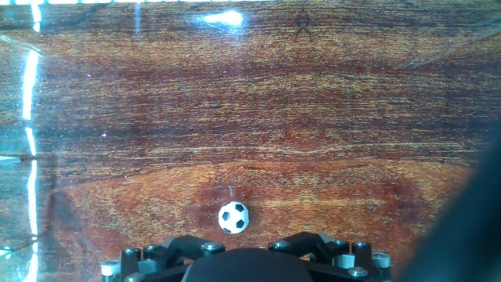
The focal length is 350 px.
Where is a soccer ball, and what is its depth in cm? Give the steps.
Position in the image: (233, 212)
Endpoints: (233, 201), (233, 233)
Apparent size = 233 - 201 = 32 px
Real size ≈ 3.4 cm
Distance from the camera = focal length × real size / apparent size = 350 × 3.4 / 32 = 37.2 cm
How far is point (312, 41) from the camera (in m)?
0.43
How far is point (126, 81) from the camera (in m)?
0.42
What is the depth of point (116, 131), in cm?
42.1
